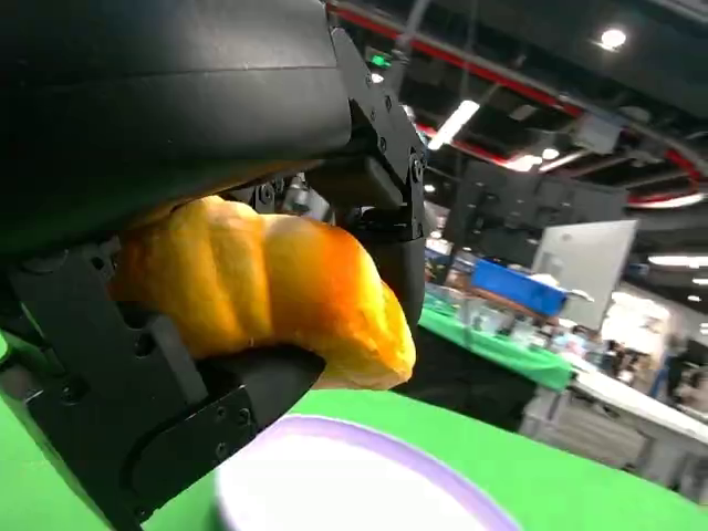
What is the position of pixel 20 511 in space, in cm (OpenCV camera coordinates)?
(-14.8, 10.7, 18.8)

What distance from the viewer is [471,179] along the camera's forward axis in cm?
272.5

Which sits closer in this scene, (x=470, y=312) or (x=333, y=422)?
(x=333, y=422)

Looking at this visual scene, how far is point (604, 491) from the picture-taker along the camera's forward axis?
498 mm

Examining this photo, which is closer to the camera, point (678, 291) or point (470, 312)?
point (470, 312)

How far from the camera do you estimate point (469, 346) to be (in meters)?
1.06

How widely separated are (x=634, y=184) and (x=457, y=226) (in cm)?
457.4

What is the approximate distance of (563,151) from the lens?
6.12 m

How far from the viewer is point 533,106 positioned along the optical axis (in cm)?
561.0

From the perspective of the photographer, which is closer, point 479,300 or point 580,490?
point 580,490

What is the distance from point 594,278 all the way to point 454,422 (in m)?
1.07

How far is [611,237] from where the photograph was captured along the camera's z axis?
4.645 feet

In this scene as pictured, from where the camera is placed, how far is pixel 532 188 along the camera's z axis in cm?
246.9

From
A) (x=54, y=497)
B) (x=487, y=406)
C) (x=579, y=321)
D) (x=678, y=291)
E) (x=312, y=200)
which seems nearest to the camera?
(x=54, y=497)

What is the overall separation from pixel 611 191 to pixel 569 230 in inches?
29.69

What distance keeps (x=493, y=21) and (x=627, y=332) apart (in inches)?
152.18

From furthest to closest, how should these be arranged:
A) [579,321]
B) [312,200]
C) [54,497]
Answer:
1. [312,200]
2. [579,321]
3. [54,497]

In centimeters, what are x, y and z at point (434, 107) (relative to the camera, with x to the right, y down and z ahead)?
(104.2, -224.8, 611.2)

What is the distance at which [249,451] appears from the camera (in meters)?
0.28

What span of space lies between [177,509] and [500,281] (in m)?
1.06

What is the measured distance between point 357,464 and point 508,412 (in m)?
0.84

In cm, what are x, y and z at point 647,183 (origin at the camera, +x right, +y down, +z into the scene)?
(392.6, -115.3, 588.8)

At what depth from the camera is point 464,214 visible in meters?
2.73
